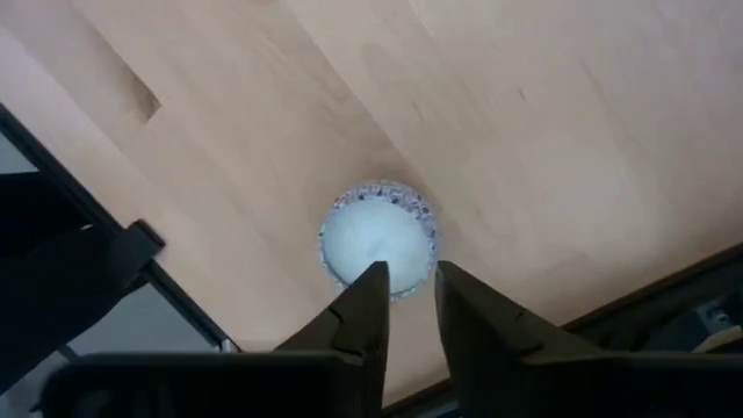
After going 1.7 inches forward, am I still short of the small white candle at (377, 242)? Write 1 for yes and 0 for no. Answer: 1
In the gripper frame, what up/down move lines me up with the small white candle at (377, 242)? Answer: down by 1.0 inches
